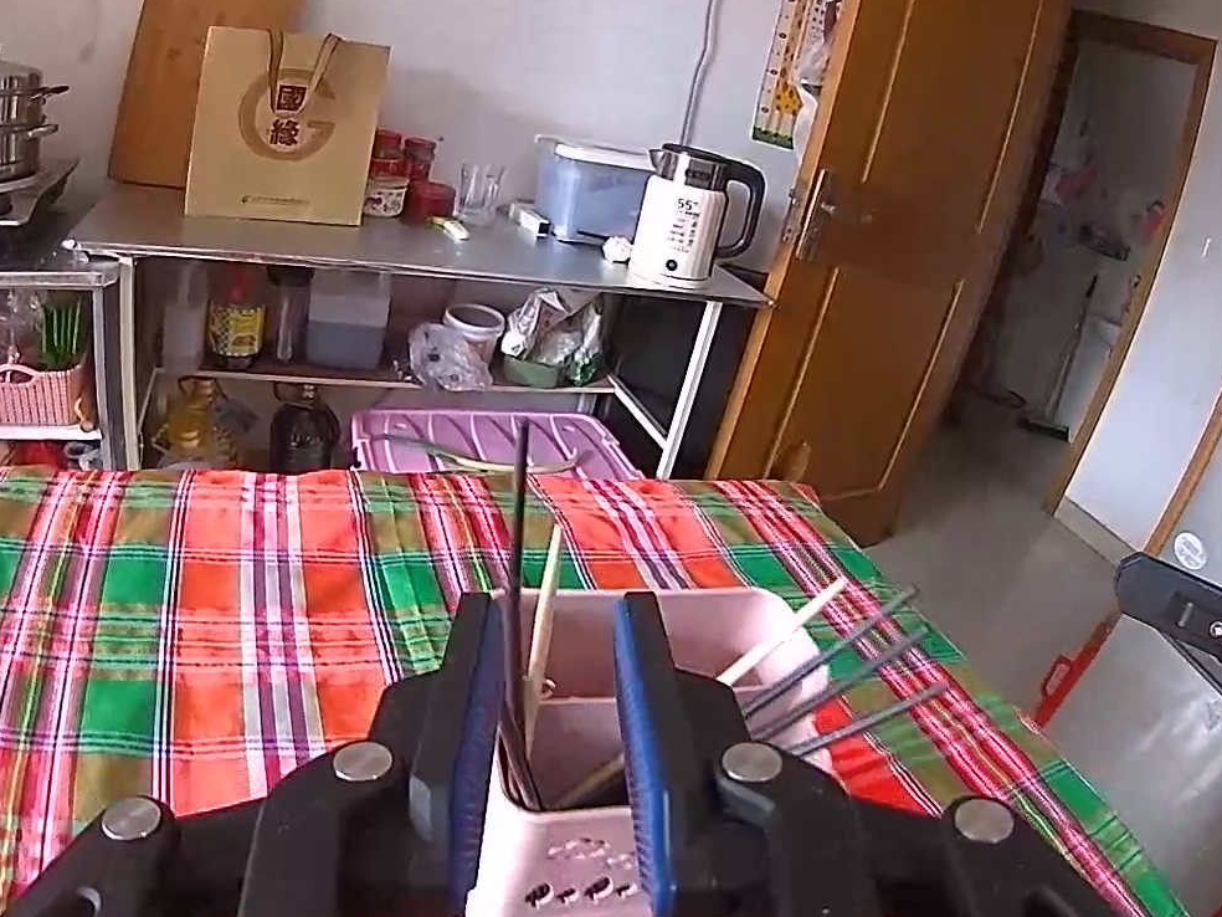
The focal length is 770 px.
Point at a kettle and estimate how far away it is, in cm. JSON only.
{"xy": [681, 223], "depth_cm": 127.5}
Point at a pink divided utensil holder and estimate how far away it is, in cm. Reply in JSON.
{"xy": [556, 874], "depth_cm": 27.9}
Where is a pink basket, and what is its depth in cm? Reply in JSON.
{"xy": [25, 396], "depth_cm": 96.8}
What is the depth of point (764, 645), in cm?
35.0
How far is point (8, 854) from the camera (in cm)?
24.2
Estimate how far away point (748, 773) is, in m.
0.075
